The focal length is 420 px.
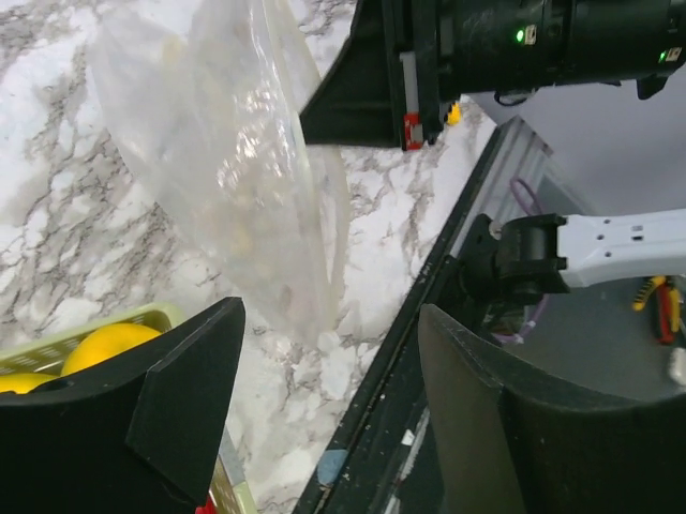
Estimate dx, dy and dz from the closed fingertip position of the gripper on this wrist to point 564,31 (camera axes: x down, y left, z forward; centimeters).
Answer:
(-12.1, -10.3, 3.4)

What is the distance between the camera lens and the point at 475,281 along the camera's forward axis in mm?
513

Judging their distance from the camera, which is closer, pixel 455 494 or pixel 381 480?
pixel 455 494

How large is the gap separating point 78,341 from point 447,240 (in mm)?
426

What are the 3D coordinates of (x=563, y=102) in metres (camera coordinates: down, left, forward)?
(-0.243, -0.331, 0.633)

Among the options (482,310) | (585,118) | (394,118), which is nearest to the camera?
(394,118)

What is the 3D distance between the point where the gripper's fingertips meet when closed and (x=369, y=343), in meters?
0.329

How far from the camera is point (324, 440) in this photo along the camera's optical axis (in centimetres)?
41.9

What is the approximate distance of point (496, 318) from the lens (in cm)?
54.5

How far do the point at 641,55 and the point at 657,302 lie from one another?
0.702 m

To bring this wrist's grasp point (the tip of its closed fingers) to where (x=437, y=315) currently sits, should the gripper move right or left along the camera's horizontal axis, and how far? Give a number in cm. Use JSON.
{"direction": "right", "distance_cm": 3.4}

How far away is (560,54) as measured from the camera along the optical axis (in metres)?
0.189

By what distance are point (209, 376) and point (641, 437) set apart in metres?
0.099

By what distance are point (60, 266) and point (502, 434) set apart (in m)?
0.389

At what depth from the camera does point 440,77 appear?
203 millimetres

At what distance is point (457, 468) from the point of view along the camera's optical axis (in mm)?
97

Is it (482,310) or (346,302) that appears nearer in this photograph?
(346,302)

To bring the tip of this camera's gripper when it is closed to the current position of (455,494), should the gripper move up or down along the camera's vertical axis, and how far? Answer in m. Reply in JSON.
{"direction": "down", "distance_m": 0.036}

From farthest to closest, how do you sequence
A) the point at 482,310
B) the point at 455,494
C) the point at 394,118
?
the point at 482,310 > the point at 394,118 > the point at 455,494

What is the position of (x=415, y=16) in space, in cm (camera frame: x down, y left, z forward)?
(-11.1, -3.1, 18.7)

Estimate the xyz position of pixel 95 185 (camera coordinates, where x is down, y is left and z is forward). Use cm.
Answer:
(-6.9, 22.7, 37.8)

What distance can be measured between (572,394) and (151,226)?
1.293 feet

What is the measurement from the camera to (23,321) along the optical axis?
1.086 ft

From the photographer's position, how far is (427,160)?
574 mm

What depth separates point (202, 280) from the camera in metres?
0.402

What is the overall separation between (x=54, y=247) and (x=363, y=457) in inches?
13.92

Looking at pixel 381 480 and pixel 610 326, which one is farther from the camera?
pixel 610 326
